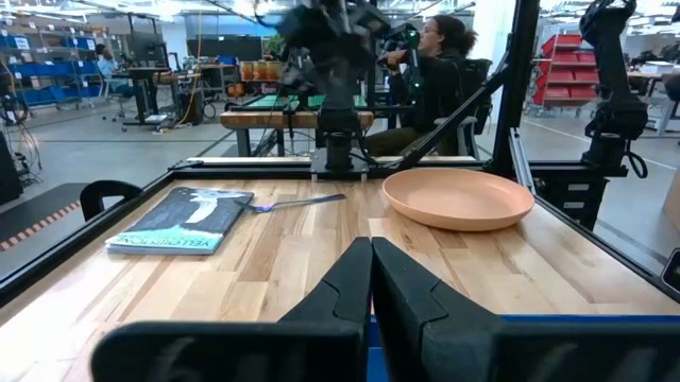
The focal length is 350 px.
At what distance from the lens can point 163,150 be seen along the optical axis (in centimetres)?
423.8

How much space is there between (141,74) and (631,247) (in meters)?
6.10

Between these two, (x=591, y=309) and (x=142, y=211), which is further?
(x=142, y=211)

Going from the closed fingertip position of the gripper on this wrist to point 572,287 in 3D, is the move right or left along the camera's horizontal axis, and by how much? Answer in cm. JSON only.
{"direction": "right", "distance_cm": 25.9}

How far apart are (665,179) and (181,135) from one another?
5.91 m

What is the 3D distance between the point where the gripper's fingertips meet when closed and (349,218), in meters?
0.47

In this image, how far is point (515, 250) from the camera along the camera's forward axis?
0.48 m

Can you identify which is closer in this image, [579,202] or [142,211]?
[142,211]

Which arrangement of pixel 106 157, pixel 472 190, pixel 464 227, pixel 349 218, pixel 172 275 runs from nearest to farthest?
pixel 172 275 → pixel 464 227 → pixel 349 218 → pixel 472 190 → pixel 106 157

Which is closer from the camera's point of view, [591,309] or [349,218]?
[591,309]

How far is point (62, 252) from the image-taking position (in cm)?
45.5

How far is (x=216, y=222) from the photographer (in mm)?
548

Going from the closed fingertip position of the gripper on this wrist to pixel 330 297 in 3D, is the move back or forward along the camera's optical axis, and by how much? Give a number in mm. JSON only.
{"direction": "back", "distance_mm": 43}

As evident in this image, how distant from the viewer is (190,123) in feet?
18.48

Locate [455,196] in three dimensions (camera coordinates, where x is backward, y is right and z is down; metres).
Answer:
(-0.667, 0.219, 0.005)

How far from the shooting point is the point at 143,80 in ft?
17.19

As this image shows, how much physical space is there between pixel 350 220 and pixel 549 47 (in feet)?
21.31

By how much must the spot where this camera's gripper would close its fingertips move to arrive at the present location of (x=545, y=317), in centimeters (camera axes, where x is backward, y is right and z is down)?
(-23.2, 19.4, 10.5)

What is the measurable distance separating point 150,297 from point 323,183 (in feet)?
1.38

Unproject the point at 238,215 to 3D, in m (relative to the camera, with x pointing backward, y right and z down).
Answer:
(-0.586, -0.177, 0.037)

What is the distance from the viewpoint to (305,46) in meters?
0.49

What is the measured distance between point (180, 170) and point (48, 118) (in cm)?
613.5

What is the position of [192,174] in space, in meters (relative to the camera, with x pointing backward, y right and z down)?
(-0.768, -0.334, -0.044)

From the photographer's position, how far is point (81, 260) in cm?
45.3

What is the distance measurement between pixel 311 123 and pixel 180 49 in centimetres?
446.5

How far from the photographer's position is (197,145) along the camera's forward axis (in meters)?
4.46

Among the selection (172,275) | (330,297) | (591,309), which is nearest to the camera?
(330,297)
